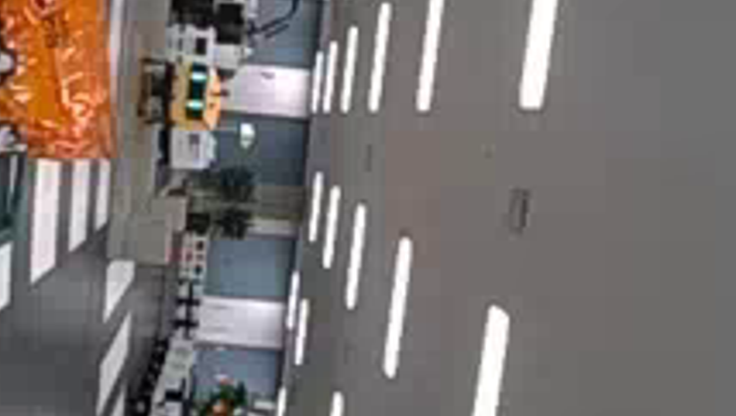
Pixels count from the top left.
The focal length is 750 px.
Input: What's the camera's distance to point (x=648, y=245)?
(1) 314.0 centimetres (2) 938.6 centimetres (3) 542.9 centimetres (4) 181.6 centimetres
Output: (1) 314.0 centimetres
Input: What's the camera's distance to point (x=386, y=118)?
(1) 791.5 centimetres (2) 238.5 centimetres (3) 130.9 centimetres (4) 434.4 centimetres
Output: (1) 791.5 centimetres
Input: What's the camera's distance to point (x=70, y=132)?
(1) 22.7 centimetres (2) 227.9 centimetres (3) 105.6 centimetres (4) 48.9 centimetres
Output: (4) 48.9 centimetres
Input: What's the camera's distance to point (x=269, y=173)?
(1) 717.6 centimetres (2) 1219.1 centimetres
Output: (2) 1219.1 centimetres
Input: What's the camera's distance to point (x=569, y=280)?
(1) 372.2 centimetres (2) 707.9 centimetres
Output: (1) 372.2 centimetres
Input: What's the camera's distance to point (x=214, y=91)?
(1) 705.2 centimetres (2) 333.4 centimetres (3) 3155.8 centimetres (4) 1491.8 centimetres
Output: (1) 705.2 centimetres
